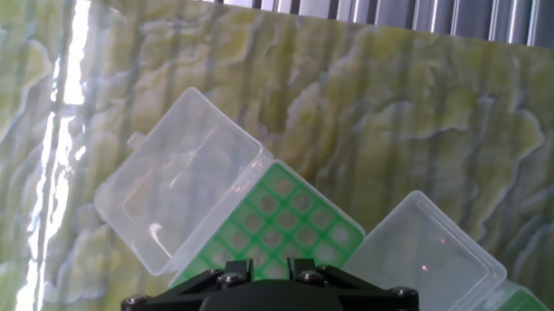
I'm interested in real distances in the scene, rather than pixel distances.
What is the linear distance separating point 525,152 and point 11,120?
0.53 metres

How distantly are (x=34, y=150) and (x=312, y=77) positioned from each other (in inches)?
11.80

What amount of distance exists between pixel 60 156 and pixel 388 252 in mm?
352

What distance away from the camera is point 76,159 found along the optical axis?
1.407ft

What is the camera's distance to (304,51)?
1.385 feet

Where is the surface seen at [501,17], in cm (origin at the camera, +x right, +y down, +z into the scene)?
(23.1, -14.2, 42.0)

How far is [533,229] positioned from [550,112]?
11.9 centimetres

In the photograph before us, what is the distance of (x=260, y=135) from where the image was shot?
1.389 ft

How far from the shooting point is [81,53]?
430 mm

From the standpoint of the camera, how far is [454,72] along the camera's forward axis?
0.42 metres

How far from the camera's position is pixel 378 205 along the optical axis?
1.372 feet

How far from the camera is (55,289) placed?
429 millimetres

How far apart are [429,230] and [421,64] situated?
0.554ft

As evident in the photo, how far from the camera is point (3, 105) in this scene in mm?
431

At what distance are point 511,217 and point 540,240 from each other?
3.6 centimetres

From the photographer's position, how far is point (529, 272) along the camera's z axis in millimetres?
411

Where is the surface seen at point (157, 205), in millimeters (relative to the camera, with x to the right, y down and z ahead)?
(-124, 52, 424)

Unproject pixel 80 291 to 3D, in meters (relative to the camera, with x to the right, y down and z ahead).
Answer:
(-0.204, 0.141, 0.428)
